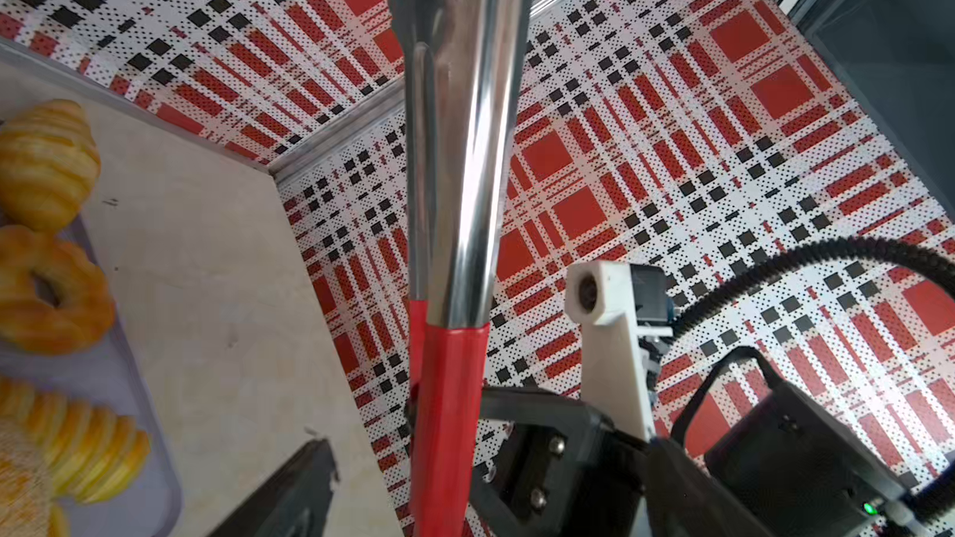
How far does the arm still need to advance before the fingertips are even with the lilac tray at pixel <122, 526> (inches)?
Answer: It's 4.7 in.
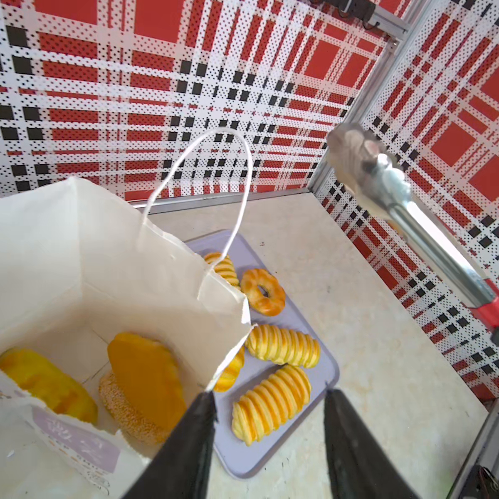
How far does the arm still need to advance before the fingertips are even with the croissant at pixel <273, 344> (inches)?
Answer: It's 11.6 in.
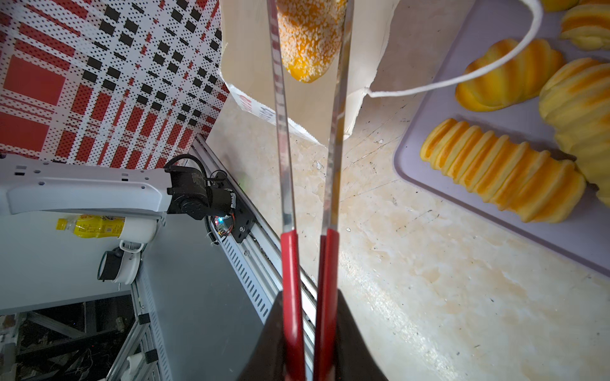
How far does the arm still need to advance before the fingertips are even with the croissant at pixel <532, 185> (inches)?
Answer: It's 4.6 in.
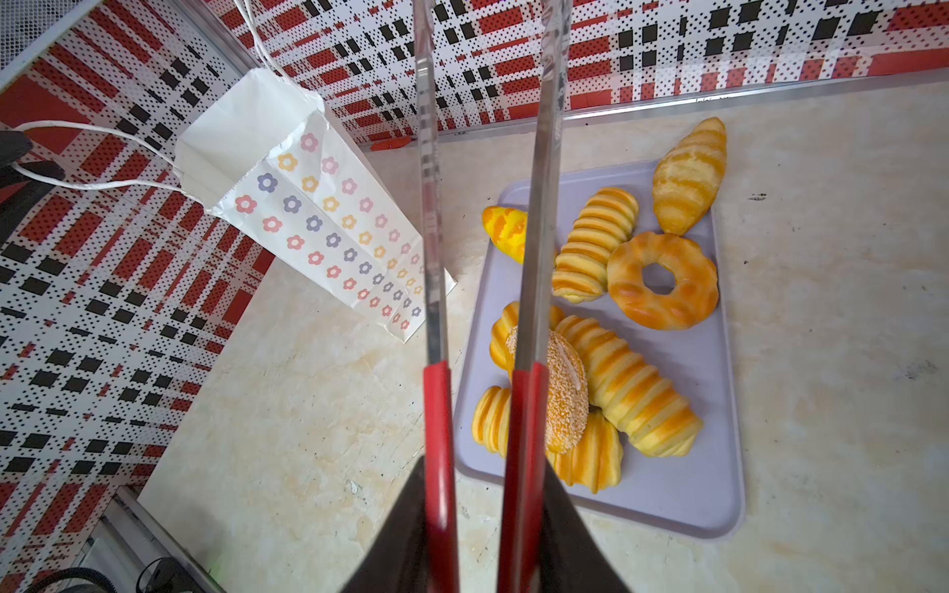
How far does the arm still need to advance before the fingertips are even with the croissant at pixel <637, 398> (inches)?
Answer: It's 5.8 in.
